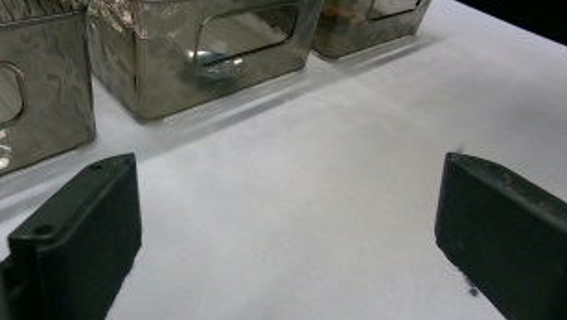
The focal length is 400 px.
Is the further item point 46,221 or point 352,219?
point 352,219

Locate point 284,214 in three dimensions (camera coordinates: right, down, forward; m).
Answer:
(0.000, 0.028, 0.205)

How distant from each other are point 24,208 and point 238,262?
0.328 ft

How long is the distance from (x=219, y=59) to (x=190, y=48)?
0.087 ft

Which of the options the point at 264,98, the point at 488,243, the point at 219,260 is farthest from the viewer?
the point at 264,98

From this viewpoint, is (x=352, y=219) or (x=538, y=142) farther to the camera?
(x=538, y=142)

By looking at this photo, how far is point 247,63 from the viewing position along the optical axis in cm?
26.1

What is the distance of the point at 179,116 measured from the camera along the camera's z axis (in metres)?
0.24

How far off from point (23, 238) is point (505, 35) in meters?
0.53

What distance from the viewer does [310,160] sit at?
24.0cm

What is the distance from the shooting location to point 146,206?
18.9cm

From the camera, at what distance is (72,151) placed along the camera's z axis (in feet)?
0.67

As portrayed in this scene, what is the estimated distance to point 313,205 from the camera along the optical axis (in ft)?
0.70

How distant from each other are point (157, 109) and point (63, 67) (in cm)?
6.4

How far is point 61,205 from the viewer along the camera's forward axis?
0.07 meters

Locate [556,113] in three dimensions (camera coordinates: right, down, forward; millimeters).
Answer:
(233, -41, 355)

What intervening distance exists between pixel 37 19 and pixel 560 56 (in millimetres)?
517

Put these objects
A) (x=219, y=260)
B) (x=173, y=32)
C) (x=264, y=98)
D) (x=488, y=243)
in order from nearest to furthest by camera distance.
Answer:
1. (x=488, y=243)
2. (x=219, y=260)
3. (x=173, y=32)
4. (x=264, y=98)

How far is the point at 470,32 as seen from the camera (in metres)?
0.46

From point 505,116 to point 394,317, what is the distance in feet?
0.74

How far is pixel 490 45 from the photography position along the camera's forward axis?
445 millimetres

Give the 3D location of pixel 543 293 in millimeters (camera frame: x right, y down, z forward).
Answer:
(45, 23, 73)

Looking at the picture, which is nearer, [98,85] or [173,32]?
[173,32]
